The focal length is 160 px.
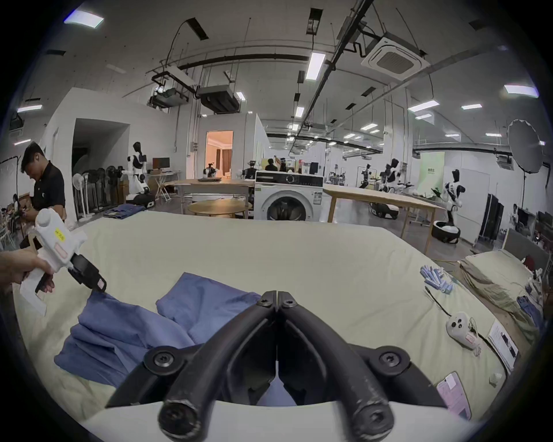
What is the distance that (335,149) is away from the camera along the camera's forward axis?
715.0 centimetres

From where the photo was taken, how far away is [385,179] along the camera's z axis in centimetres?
398.4

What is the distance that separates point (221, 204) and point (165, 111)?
579.6cm

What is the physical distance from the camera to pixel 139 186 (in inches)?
107.75

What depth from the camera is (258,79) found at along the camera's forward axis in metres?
5.403

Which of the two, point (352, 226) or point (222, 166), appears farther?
point (222, 166)

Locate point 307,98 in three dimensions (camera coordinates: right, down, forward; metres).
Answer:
(1.602, -6.398, 6.925)

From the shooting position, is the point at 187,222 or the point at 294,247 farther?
the point at 187,222

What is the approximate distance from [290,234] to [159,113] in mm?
6319

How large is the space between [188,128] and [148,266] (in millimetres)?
6222

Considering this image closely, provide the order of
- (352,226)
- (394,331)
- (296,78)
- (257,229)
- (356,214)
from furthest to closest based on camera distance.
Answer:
(296,78) > (356,214) > (352,226) > (257,229) > (394,331)

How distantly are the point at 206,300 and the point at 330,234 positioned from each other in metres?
0.655

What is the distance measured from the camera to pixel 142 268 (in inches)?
14.86

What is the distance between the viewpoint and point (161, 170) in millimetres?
4260

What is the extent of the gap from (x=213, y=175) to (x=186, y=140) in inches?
118.41

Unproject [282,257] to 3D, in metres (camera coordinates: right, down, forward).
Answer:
(0.019, 0.125, 0.554)

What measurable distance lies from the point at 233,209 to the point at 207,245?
45.33 inches

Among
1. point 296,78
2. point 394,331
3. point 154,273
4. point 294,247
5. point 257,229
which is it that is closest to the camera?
point 394,331

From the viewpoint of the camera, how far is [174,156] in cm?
501.1

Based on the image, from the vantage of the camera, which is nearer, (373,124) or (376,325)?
(376,325)

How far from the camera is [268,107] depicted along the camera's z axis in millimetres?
7455

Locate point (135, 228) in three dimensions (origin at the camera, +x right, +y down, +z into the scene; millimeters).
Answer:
(-731, 39, 642)

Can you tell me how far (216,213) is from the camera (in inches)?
59.70
